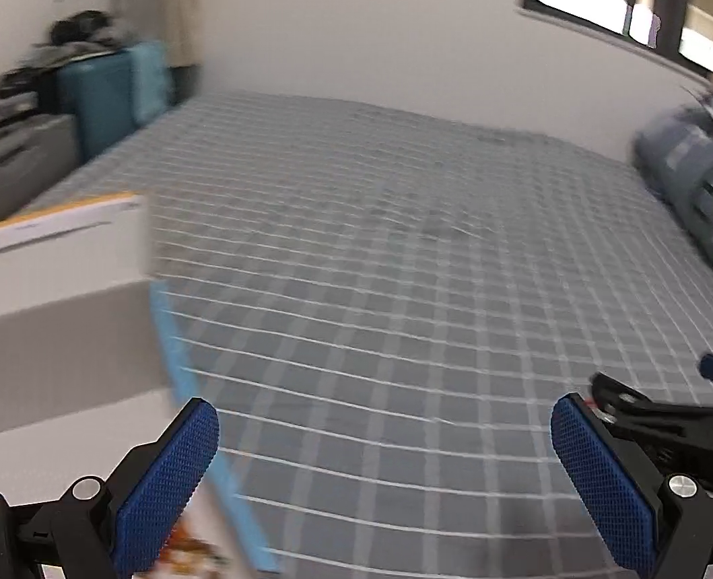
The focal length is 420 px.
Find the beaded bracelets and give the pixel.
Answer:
(185, 562)

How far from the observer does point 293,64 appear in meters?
1.11

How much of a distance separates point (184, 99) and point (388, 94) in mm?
678

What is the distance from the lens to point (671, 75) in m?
0.86

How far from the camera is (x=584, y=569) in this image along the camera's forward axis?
8.95 inches

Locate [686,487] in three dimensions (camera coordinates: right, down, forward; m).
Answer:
(0.066, 0.041, 0.056)

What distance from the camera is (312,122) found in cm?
102.3

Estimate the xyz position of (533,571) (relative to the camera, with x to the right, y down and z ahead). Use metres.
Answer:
(0.127, 0.210, 0.233)

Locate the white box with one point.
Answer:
(17, 360)

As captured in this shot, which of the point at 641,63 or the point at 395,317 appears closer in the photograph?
the point at 395,317

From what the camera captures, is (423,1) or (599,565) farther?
(423,1)

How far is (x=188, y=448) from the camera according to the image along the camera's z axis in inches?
3.69

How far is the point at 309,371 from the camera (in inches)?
15.24

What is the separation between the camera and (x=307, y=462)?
1.003 ft

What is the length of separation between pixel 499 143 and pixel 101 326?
1.06 meters

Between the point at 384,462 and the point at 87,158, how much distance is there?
100.4cm

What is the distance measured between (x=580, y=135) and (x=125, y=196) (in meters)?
1.20

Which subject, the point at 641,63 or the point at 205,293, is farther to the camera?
the point at 641,63

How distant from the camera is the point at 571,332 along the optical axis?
48.2 centimetres
